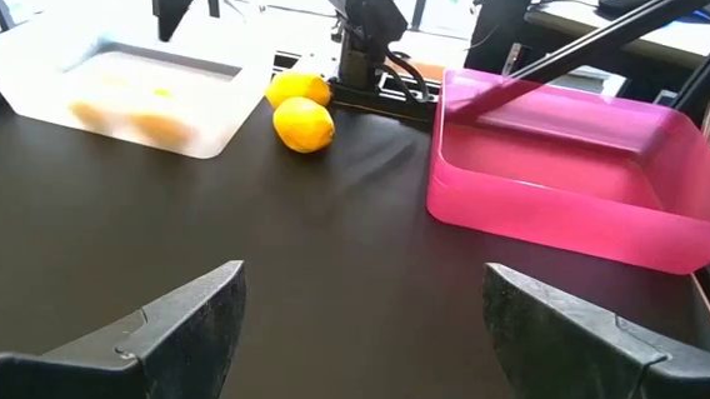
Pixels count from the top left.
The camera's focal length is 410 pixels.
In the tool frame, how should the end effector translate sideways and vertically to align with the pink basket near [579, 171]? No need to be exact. right by 11 inches, then down by 2 inches
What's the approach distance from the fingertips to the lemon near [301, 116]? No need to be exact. 12 inches
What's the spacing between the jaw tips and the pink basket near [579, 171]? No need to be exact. 17 inches
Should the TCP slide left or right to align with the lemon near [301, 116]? left
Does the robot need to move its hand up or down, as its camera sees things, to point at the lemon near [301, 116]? up
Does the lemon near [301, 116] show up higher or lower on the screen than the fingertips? higher
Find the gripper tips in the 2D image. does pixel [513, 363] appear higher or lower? lower
